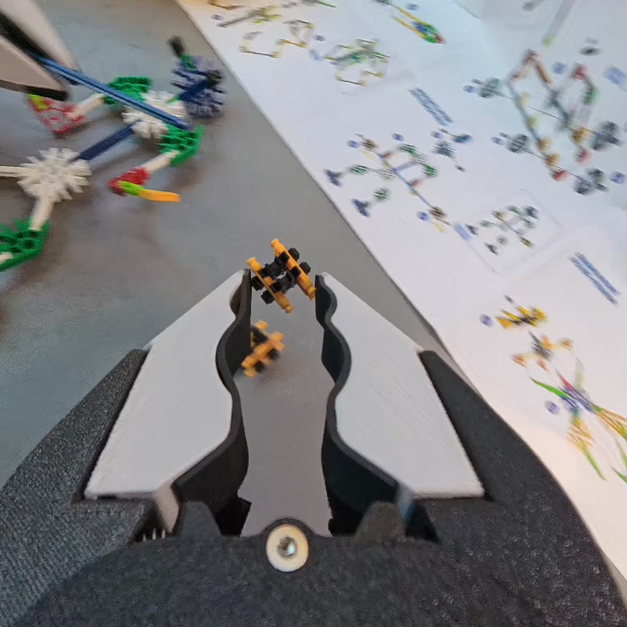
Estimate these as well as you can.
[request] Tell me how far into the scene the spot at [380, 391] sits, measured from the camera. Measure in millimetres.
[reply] 84 mm or so.
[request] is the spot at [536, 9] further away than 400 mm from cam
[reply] No
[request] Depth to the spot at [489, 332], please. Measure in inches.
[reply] 9.3 in, roughly.
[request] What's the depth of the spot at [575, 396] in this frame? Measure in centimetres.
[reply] The spot at [575, 396] sits about 23.0 cm away.
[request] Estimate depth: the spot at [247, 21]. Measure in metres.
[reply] That's 0.309 m.
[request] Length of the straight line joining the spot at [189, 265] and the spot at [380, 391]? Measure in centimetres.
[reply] Looks like 16.7 cm.
